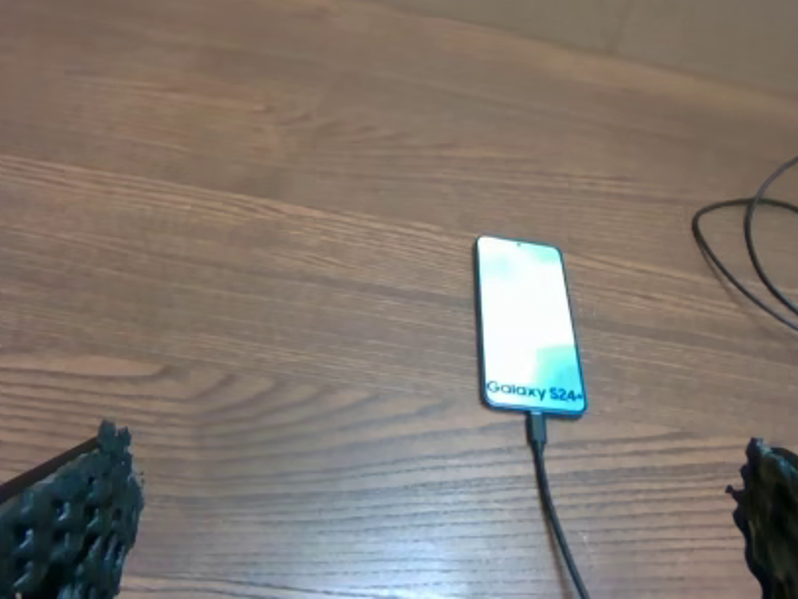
### Would moving the gripper 53 centimeters in its pointing direction leave it still before the phone? Return a boolean.
False

### The phone is on the left or the right of the end effector?
right

